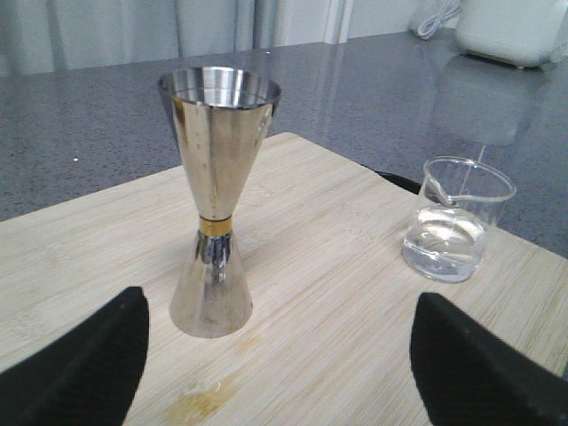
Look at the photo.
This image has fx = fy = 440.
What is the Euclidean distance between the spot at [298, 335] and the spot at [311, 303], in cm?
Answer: roughly 2.3 cm
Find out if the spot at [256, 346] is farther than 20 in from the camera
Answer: no
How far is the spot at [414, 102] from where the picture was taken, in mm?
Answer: roughly 630 mm
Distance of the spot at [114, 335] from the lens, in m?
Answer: roughly 0.088 m
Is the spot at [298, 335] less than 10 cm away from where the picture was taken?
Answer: no
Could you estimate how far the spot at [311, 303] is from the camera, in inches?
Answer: roughly 9.2 in
